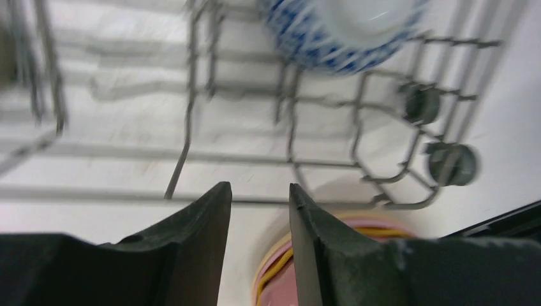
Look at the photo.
1. Estimate how far point (272,76) lies from point (266,42) in the physical scene. Roughly is fine.
Around 3 cm.
2. Is the camera closer to point (355,176) than to point (272,76)?
no
3. How far apart are point (355,176) and point (325,82) in real space, point to point? Roughly is fine.
About 10 cm apart.
4. What's the range from the camera to point (116,225)? Roughly is fine.
The camera is 27 cm from point (116,225).
5. the camera and point (266,42) more than 10 cm apart?
yes
6. I need to know if point (467,160) is closer than 12 cm to the camera.
no
